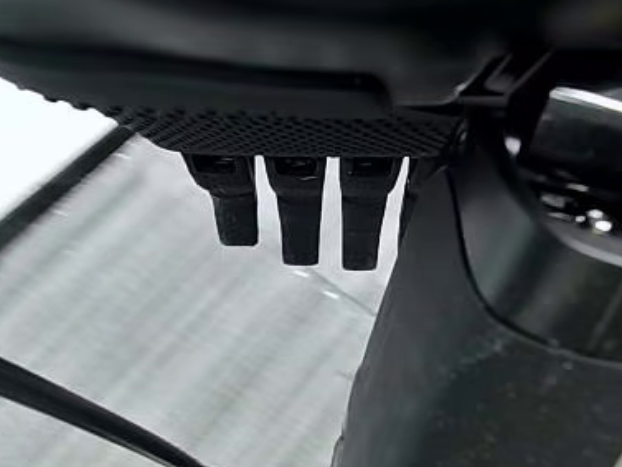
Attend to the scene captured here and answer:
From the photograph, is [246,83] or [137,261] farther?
[137,261]

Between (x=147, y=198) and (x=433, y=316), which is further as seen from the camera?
(x=147, y=198)

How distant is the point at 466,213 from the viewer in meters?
0.072

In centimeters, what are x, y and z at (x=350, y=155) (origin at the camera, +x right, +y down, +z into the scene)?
(0.7, -1.4, 9.1)

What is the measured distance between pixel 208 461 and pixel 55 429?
0.198m

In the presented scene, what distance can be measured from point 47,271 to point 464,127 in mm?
771

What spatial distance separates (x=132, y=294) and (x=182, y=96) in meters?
0.677

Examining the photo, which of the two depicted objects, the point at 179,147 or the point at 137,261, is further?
the point at 137,261

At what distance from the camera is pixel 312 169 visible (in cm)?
13.5

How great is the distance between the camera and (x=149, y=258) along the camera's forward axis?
723mm

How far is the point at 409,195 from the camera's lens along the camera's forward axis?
0.350ft

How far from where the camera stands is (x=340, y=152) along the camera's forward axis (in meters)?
0.090

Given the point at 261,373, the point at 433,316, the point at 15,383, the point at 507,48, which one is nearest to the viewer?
the point at 507,48

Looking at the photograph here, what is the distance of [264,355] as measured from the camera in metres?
0.636

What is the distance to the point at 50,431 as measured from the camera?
0.628 m

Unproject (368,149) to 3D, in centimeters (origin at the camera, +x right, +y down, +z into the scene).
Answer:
(1.0, -1.5, 8.7)

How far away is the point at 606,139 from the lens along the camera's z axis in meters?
0.061

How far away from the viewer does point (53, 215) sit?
77.7cm

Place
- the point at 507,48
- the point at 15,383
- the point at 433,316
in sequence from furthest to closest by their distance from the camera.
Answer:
the point at 15,383, the point at 433,316, the point at 507,48

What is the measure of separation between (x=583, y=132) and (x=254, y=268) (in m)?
0.647

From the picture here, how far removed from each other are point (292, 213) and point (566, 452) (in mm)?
105

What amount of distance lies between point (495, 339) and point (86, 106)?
6.6cm

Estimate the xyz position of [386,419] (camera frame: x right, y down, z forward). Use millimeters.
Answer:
(14, 35, 93)
